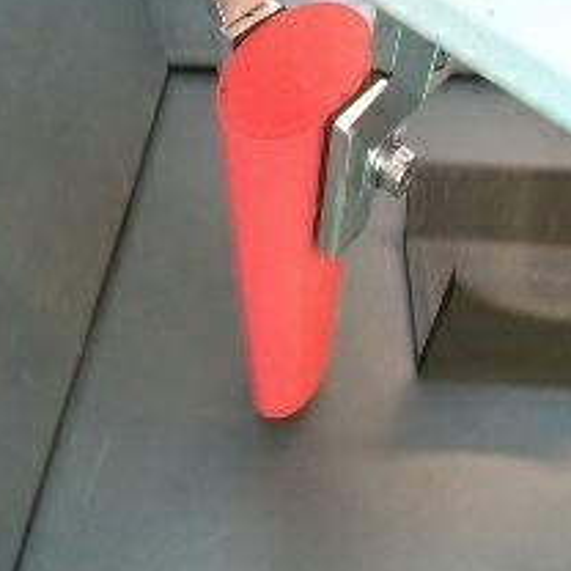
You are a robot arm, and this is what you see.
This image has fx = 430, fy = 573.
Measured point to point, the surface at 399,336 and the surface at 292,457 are 9 cm apart.
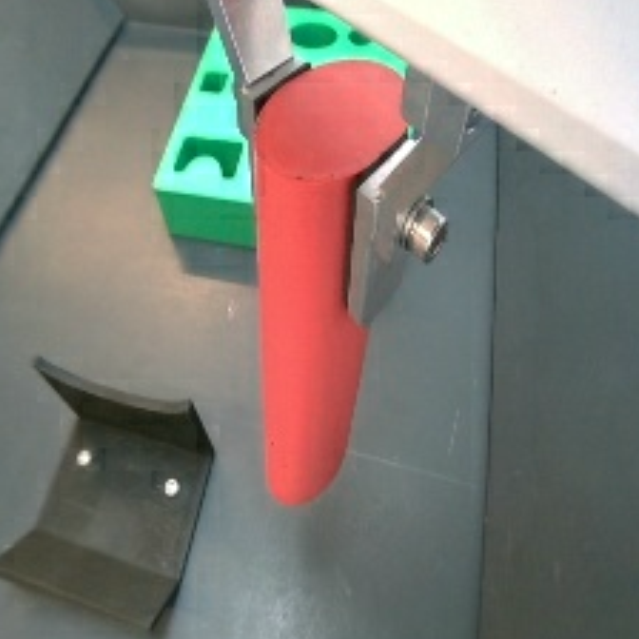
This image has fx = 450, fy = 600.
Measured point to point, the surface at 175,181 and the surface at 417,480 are 29 cm apart.
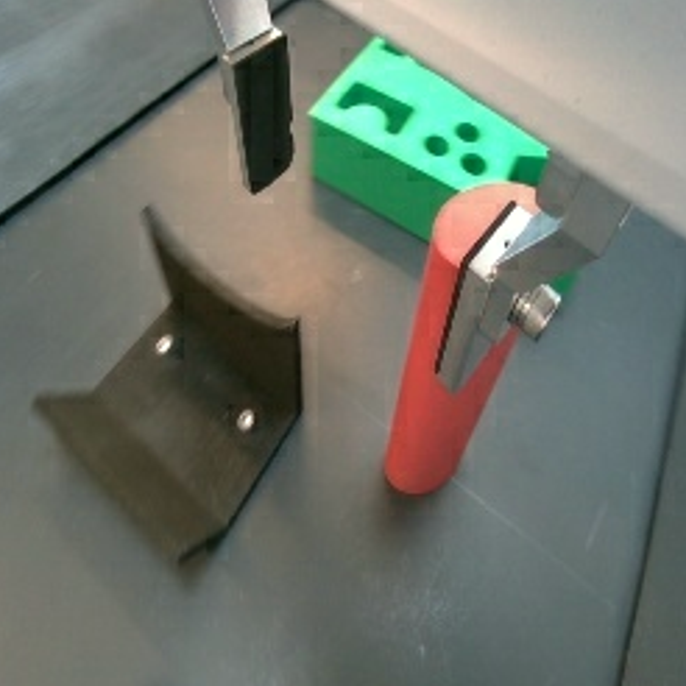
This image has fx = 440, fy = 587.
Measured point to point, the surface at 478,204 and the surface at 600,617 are 20 cm apart.
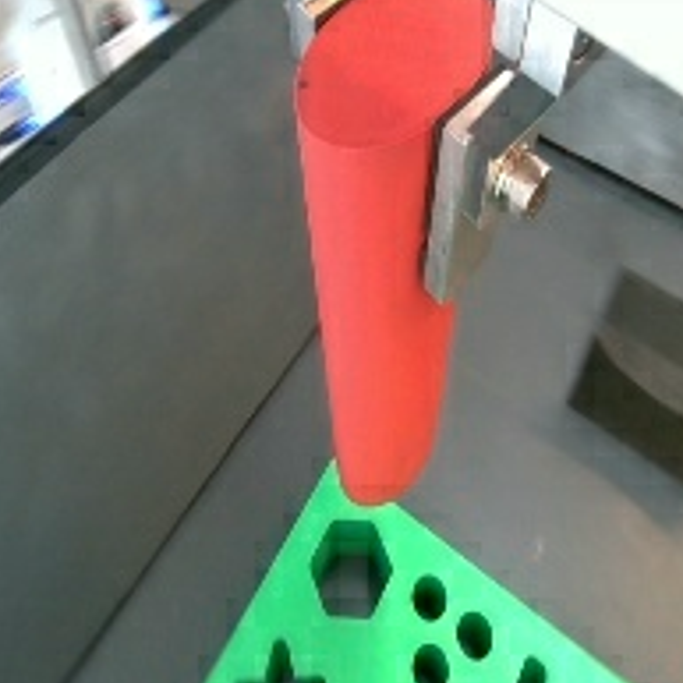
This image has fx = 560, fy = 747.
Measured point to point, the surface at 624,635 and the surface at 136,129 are 45 cm apart.
